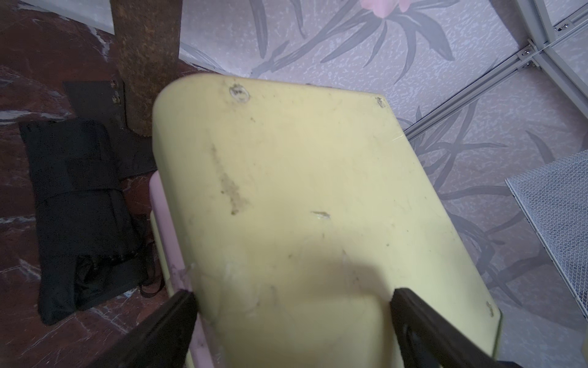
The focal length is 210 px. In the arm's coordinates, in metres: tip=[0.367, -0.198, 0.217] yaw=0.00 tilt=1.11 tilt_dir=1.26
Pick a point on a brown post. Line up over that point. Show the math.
Brown post: pixel (145, 21)
Where the gripper would land: (293, 299)
Gap right in the image ≈ -0.118 m
Gap up in the image ≈ 0.187 m
Image right, in the arm's axes = (cos(yaw), sin(yaw)) = (cos(0.00), sin(0.00)) = (1.000, 0.000)
Image up, in the arm's axes = (-sin(yaw), cos(yaw)) = (0.000, 1.000)
Move = gap right × image right + gap up × image up = -0.118 × (1.000, 0.000) + 0.187 × (0.000, 1.000) = (-0.118, 0.187) m
New position = tip + move = (0.367, -0.198) + (-0.118, 0.187) = (0.249, -0.011) m
Distance to move = √((-0.118)² + 0.187²) = 0.221 m
Lined up to begin with (within 0.02 m)? 0.221 ≥ 0.02, so no
